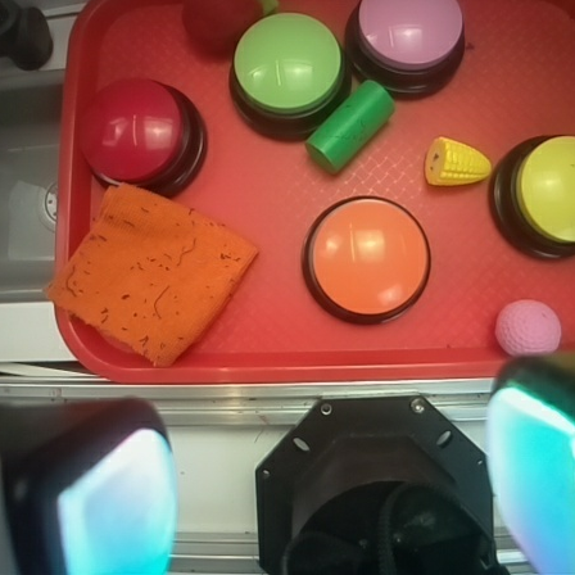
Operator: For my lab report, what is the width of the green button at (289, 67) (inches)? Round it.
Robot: 3
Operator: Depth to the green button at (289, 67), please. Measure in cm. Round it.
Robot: 27
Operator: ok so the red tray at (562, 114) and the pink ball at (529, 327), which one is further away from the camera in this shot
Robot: red tray
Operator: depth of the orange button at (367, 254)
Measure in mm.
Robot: 268
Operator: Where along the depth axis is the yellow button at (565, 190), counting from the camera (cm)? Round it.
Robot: 27
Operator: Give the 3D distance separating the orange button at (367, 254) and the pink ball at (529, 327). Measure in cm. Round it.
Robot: 11
